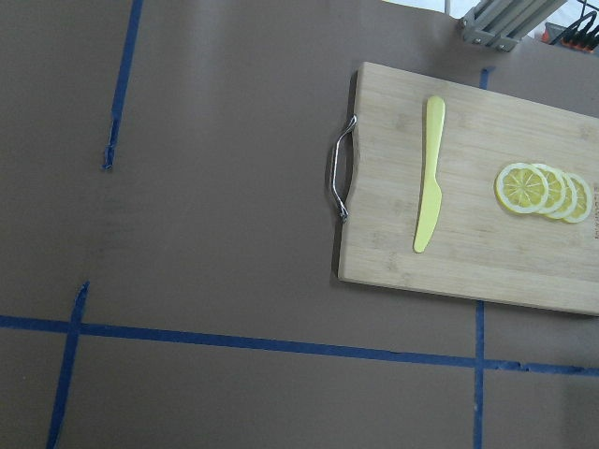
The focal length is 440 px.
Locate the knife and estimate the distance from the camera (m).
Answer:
[429,177], 0.468 m

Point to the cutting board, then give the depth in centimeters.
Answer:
[525, 261], 47.9 centimeters

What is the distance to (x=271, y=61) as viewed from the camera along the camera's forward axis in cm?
46.6

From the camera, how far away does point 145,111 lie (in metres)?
0.428

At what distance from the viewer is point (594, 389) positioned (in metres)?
0.489

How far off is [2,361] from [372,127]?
1.341 ft

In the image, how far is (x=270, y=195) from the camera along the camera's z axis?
0.441 metres

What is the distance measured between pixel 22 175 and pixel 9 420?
21.2 centimetres

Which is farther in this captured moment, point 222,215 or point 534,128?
point 534,128

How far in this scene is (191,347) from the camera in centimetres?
40.1

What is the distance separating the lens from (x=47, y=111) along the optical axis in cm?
40.7

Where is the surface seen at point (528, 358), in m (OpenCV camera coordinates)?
(0.251, 0.145, 0.477)

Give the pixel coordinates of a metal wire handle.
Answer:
[334, 167]

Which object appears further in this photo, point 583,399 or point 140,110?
point 583,399

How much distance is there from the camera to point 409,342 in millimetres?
448

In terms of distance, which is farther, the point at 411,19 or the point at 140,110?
the point at 411,19

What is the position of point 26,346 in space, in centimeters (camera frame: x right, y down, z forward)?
(-23.5, 10.3, 37.3)

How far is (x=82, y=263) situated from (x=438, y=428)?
0.380 m

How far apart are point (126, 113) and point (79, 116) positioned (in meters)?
0.043

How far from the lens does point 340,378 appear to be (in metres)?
0.427
